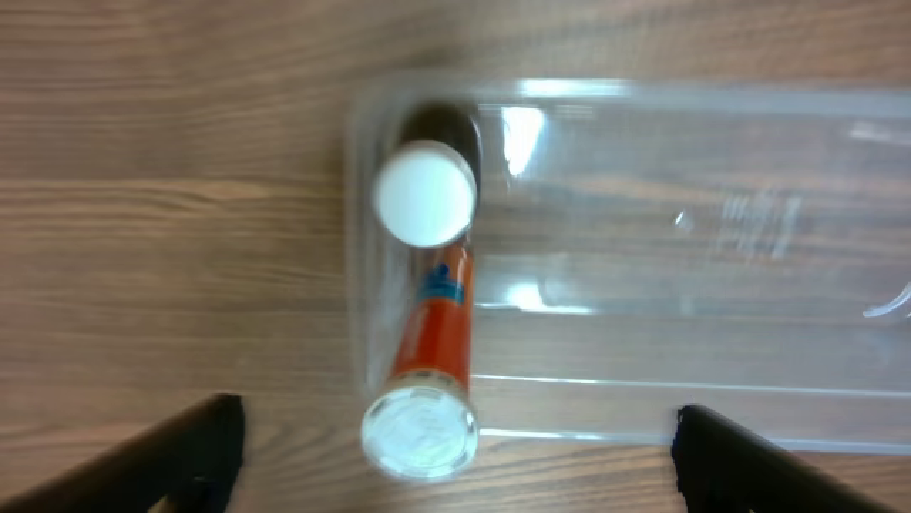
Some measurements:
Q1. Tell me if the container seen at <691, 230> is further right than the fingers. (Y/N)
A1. Y

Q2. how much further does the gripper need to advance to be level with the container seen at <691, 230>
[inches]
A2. Approx. 6.4 inches.

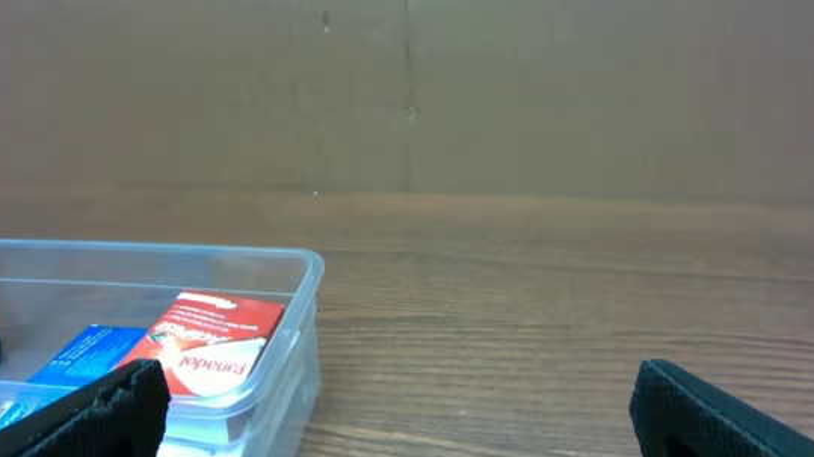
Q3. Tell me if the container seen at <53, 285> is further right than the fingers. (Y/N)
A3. N

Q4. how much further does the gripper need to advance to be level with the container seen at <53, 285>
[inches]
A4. Approx. 9.6 inches.

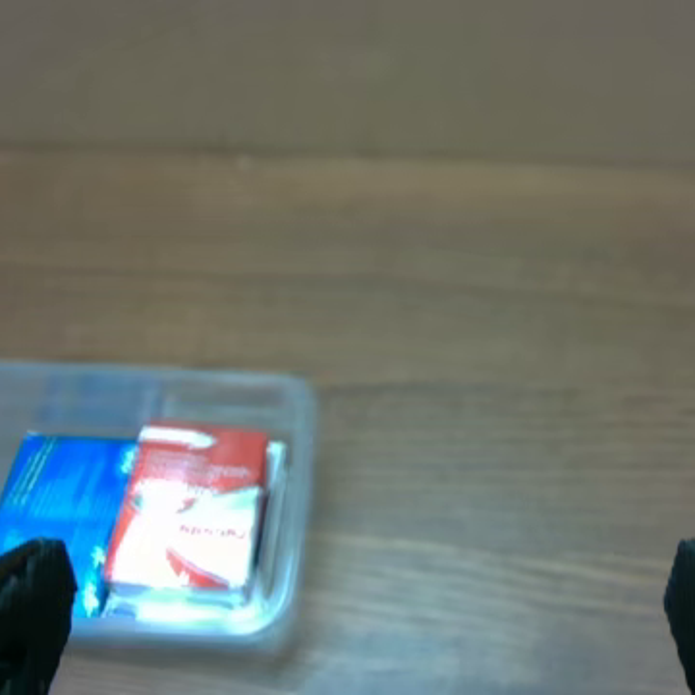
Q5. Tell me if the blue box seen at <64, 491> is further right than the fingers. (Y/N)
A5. N

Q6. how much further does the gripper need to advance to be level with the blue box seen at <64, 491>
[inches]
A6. Approx. 9.0 inches.

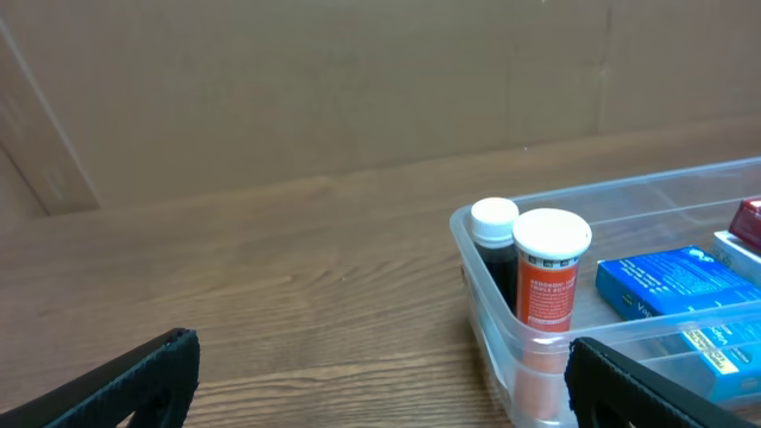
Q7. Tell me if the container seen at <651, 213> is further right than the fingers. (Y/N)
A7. Y

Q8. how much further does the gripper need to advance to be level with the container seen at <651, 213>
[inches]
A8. Approx. 7.6 inches.

